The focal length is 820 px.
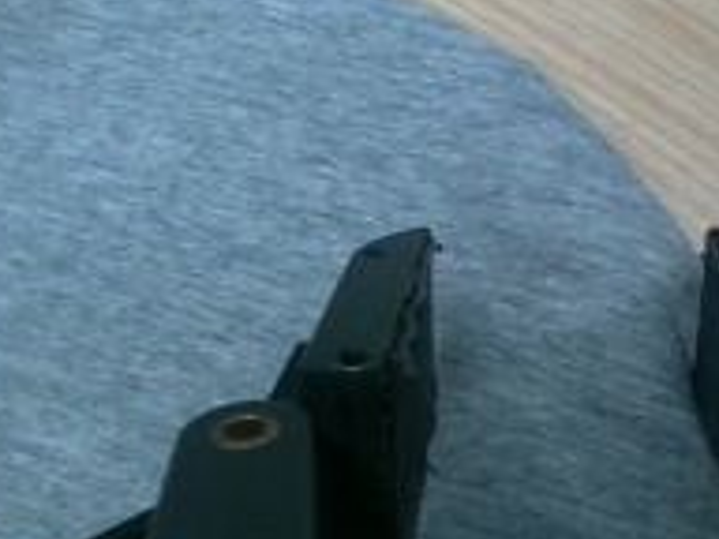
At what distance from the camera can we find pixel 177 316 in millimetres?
120

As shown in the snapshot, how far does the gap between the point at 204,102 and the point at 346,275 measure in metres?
0.054

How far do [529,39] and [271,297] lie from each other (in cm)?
5.7

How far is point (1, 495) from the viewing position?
0.120 metres

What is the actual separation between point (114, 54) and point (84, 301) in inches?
1.53

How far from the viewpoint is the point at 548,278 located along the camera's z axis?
0.351ft

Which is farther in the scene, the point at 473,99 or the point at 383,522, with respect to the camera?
the point at 473,99

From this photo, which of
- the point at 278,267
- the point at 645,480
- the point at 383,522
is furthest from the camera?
the point at 278,267

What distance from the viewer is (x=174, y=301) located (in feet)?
0.397

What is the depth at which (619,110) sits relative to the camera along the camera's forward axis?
0.120m

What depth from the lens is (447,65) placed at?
0.119 metres

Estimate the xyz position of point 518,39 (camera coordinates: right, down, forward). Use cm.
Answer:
(2.5, -3.7, 12.6)

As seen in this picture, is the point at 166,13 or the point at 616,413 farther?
the point at 166,13

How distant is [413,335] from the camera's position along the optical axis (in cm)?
8.2

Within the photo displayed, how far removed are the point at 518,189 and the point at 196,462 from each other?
0.203 ft

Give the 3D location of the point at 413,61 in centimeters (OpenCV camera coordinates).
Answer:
(0.8, -3.1, 12.0)

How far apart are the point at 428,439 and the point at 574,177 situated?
0.040 meters

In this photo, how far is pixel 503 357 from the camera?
10.6cm

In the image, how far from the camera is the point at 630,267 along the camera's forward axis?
10.5cm

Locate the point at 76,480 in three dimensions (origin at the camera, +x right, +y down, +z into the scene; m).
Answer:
(-0.037, 0.028, 0.118)

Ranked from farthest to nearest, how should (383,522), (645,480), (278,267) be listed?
(278,267)
(645,480)
(383,522)

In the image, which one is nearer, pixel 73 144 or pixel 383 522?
pixel 383 522
